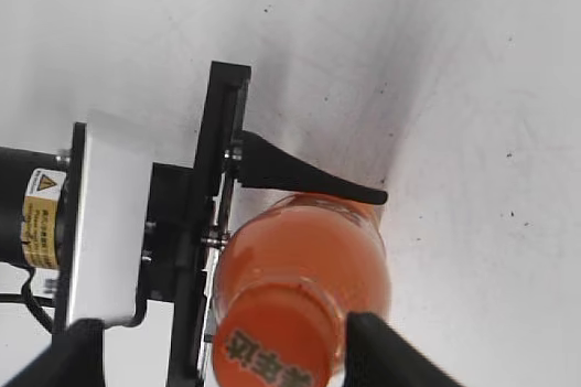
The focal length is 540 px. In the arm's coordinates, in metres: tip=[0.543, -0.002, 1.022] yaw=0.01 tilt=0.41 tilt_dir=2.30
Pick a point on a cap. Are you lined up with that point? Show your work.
Cap: at (275, 361)
Going straight down, the gripper lands at: (231, 350)
Error right in the image ≈ 0.010 m
Error up in the image ≈ -0.001 m
Image right, in the arm's axes = (cos(yaw), sin(yaw)) = (cos(0.01), sin(0.01)) = (1.000, 0.010)
Image up, in the arm's axes = (-sin(yaw), cos(yaw)) = (-0.010, 1.000)
Move = error right × image right + error up × image up = 0.010 × (1.000, 0.010) + (-0.001) × (-0.010, 1.000) = (0.010, -0.001) m
New position = tip + move = (0.543, -0.002) + (0.010, -0.001) = (0.553, -0.003) m
Length of the move = √(0.010² + (-0.001)²) = 0.010 m
Lined up (within 0.02 m)? 0.010 < 0.02, so yes
